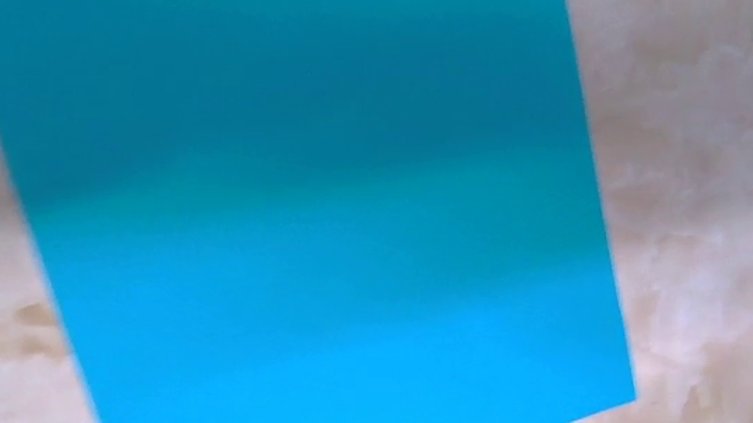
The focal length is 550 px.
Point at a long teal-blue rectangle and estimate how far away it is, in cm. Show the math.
Location: (300, 164)
Edge pixels: (50, 284), (583, 103)
Size in pixels = √((583 - 50)² + (284 - 103)²) = 563 px
Actual size ≈ 19.6 cm
Depth = focal length · actual size / size in pixels = 550 · 19.6 / 563 = 19.1 cm
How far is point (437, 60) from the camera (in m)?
0.19
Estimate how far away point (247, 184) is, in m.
0.18
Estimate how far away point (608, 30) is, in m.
0.20
